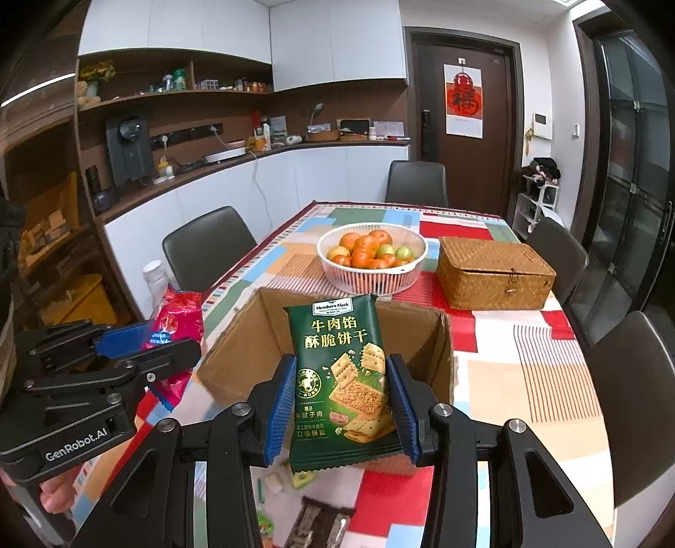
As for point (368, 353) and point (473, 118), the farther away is point (473, 118).
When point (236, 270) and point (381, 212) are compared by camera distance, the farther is point (381, 212).
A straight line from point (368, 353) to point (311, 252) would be 25in long.
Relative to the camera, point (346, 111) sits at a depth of 70in.
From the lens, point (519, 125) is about 55in away.
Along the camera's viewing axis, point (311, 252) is 29in out.
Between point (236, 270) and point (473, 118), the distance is 87in.
